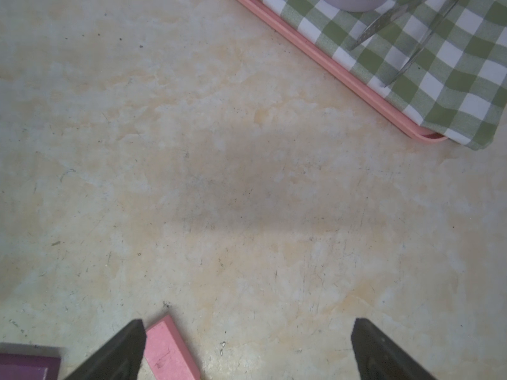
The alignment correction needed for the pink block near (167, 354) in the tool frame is 73 mm left and 106 mm down.
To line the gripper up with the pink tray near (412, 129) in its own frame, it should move 167 mm right and 48 mm up.
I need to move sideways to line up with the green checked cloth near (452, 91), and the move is 214 mm right.
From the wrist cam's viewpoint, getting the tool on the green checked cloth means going up.
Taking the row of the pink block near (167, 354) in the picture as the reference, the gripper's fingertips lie above it.
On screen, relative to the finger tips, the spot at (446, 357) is lower.
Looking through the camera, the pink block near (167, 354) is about 183 mm away.
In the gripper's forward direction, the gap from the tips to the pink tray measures 169 mm.
